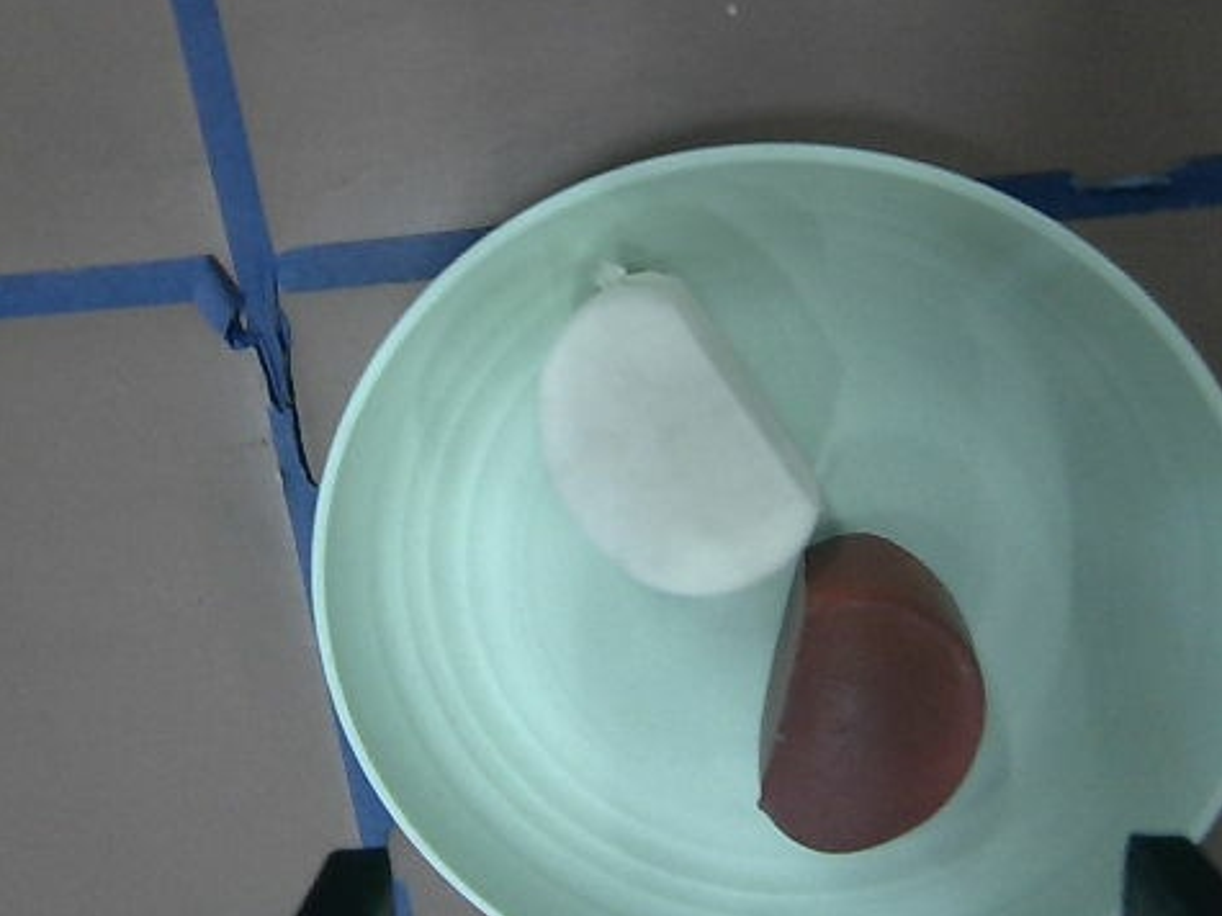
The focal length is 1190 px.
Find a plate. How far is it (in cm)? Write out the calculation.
Position in the image: (1063, 469)
Edges: (473, 905), (1113, 265)
Span in the image = sqrt((1113 - 473)^2 + (905 - 265)^2) = 905 px
True span ≈ 19.6 cm
Depth = focal length * true span / span in the image = 1190 * 19.6 / 905 = 25.8 cm
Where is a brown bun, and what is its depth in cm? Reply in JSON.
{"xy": [873, 690], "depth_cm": 23.2}
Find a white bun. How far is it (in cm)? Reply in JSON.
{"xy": [670, 464], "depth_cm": 23.6}
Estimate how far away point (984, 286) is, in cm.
23.5
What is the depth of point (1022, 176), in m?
0.24
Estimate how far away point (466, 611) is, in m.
0.27
